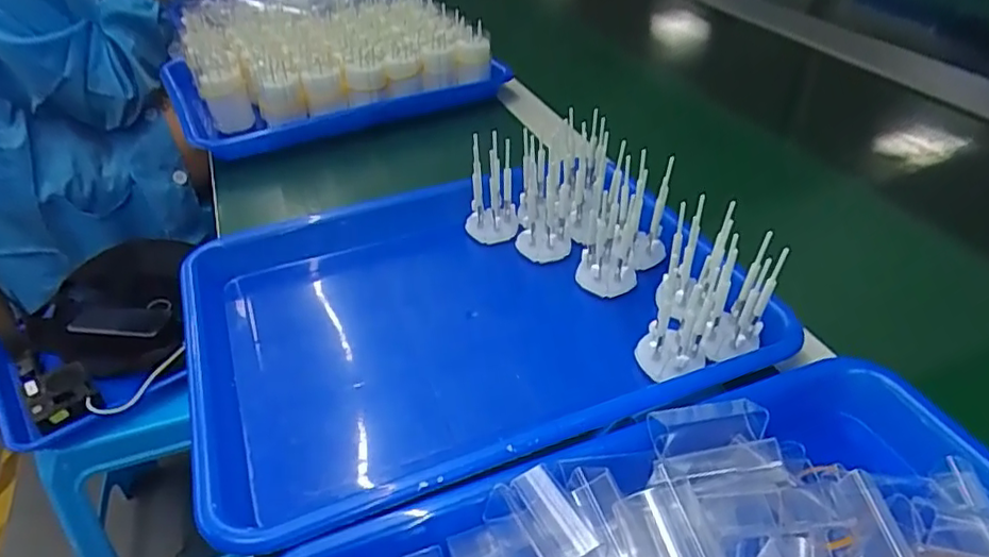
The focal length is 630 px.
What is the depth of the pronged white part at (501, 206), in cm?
45.9
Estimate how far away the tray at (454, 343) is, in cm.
39.2
